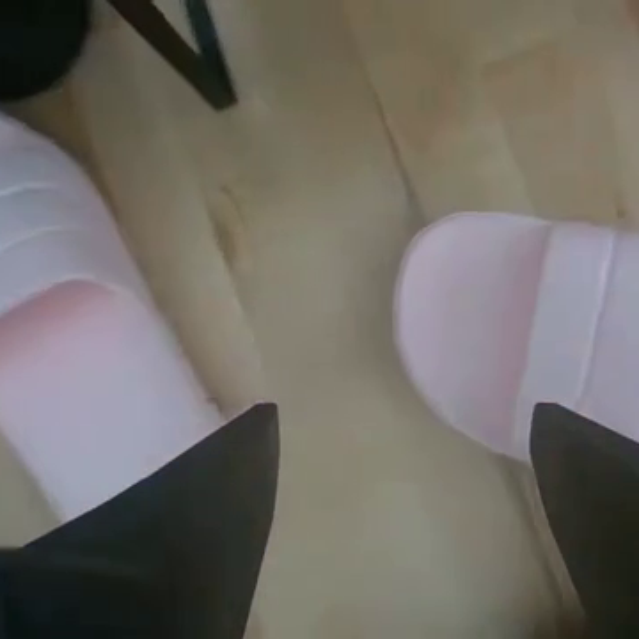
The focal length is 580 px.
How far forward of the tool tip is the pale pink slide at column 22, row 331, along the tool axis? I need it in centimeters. About 12.8 cm along the axis.
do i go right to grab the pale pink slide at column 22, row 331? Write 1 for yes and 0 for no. 0
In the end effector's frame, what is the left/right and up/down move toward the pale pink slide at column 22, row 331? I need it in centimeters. Shift 15.2 cm left and 3.2 cm down.
